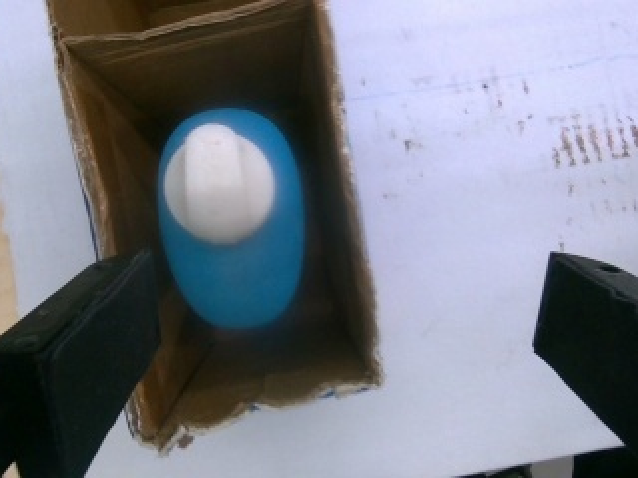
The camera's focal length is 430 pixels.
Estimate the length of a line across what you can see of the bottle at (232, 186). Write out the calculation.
True span ≈ 8.5 cm
Endpoints: (232, 108), (232, 329)
Span in the image = 329 − 108 = 221 px
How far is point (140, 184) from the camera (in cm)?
20.6
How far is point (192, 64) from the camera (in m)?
0.194
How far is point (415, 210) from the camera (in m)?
0.328
